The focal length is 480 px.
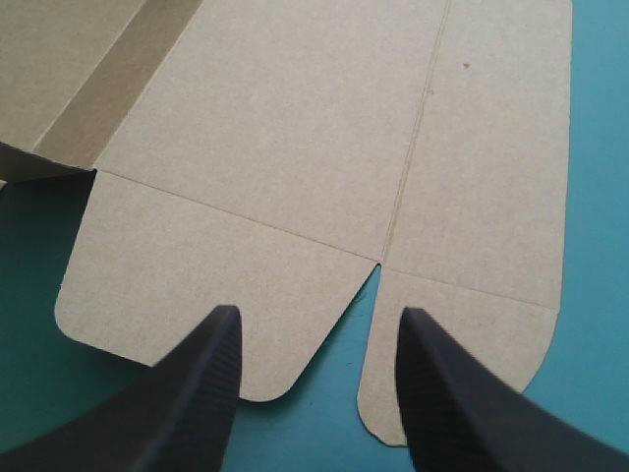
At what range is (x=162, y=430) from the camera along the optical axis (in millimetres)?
68

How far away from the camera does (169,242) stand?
0.283m

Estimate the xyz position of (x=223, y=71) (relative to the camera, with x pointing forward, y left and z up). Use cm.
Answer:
(37.0, 6.8, 10.8)

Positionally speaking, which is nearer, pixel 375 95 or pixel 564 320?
pixel 564 320

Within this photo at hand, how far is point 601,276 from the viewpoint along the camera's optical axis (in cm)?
27.6

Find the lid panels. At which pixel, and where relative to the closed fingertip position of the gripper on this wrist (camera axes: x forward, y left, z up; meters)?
(296, 129), offset (0.222, 0.014, 0.092)

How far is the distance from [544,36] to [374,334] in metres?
0.276

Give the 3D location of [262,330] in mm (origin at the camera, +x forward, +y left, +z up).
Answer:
(260, 27, -63)

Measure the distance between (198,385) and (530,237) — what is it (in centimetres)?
25.5

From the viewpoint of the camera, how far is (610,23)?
38.6cm

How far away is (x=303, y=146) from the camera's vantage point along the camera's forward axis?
1.101 feet

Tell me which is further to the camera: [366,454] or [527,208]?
[527,208]

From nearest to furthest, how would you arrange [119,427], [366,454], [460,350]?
[119,427]
[460,350]
[366,454]

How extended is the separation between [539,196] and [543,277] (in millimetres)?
56

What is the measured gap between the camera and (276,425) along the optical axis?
0.246 m

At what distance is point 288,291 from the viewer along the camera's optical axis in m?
0.273

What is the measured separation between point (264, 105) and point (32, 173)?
16.0cm

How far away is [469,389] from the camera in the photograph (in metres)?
0.082
